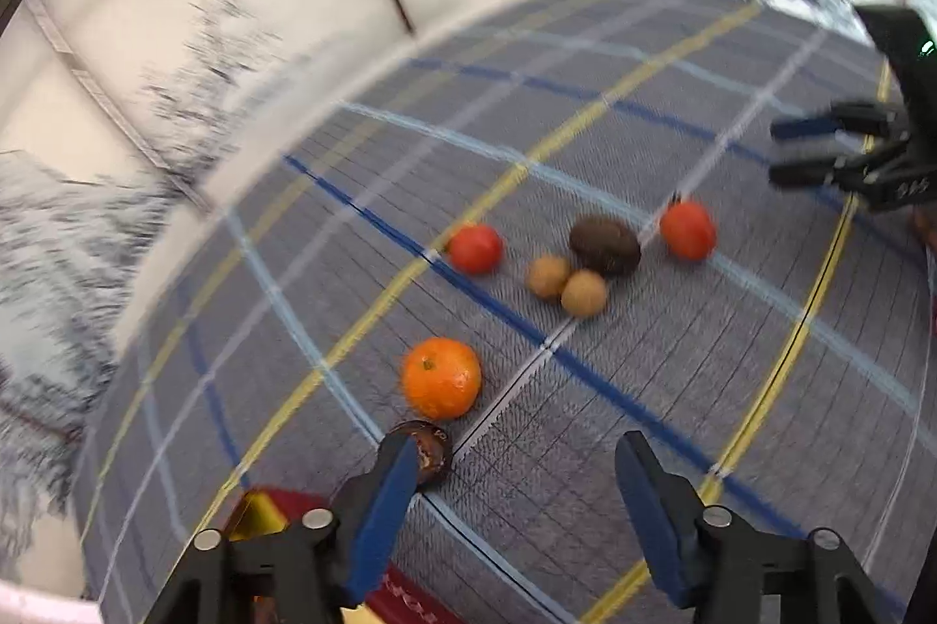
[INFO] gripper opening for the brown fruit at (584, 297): 2.3 cm
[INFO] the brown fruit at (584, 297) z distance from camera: 20.1 cm
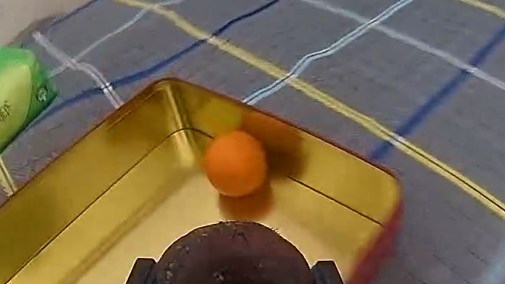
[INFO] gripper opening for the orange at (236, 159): 3.6 cm
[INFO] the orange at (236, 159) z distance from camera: 25.1 cm
